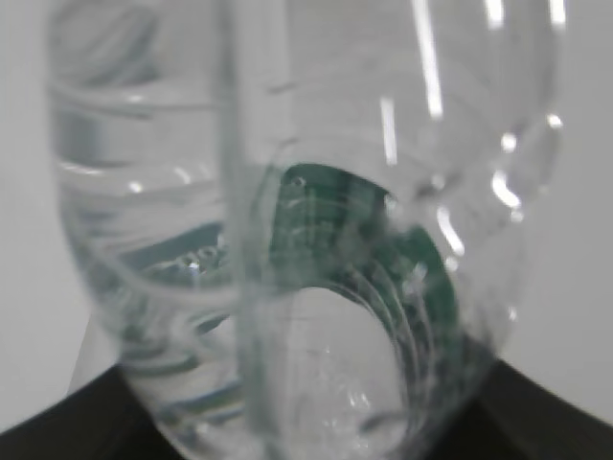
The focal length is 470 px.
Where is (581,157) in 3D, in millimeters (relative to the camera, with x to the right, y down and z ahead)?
(207, -41, 359)

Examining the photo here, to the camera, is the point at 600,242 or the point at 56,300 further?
the point at 56,300

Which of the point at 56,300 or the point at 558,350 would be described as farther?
the point at 56,300

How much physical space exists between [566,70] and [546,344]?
209mm

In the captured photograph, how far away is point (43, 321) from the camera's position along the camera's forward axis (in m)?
0.42

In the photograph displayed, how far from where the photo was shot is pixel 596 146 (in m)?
0.36

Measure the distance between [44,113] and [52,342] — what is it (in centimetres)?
20.5

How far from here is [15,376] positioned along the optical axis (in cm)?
37.3

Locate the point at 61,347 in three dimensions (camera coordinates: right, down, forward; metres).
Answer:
(-0.232, 0.126, 0.444)

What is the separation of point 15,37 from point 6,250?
0.568 ft

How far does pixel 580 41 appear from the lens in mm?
368

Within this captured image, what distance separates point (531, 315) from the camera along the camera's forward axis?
34.7 cm

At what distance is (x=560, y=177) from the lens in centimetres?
35.8

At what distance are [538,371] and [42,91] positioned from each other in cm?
46.3

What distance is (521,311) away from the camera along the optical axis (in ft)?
1.14

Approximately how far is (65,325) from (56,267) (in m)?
0.06

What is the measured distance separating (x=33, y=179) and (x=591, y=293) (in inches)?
17.93

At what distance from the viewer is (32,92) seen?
0.41 meters

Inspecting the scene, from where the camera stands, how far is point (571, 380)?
13.33 inches

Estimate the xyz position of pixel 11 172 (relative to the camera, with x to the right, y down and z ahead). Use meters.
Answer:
(-0.236, -0.032, 0.375)

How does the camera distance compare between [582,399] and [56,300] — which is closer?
[582,399]
